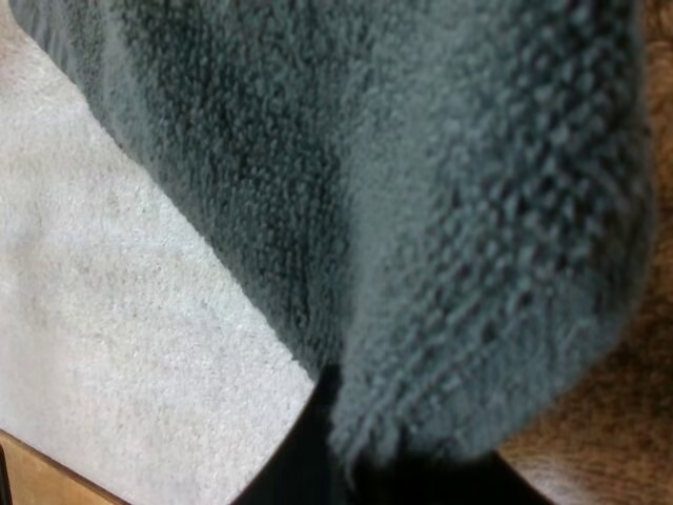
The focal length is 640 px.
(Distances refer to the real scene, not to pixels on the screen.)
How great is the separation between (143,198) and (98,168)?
0.032 meters

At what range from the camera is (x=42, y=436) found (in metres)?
0.330

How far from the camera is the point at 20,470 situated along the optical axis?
35.6 centimetres

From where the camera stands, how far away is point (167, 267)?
0.747 feet

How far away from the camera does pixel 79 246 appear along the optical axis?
10.70 inches

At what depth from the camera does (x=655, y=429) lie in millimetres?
123

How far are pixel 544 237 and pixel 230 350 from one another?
5.46 inches

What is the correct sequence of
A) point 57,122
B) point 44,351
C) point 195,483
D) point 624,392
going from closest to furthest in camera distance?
point 624,392, point 195,483, point 57,122, point 44,351

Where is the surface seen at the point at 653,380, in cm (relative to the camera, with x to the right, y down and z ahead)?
(5.8, 2.2, 12.1)

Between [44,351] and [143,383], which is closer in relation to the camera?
[143,383]

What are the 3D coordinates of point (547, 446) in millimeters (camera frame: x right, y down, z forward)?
(44, 40, 139)

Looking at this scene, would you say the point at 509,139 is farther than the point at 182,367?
No

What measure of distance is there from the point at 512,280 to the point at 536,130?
22mm

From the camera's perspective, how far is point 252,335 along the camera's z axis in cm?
20.0

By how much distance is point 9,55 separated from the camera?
0.956 ft

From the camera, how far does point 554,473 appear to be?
0.137m

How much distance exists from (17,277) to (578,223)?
305 mm
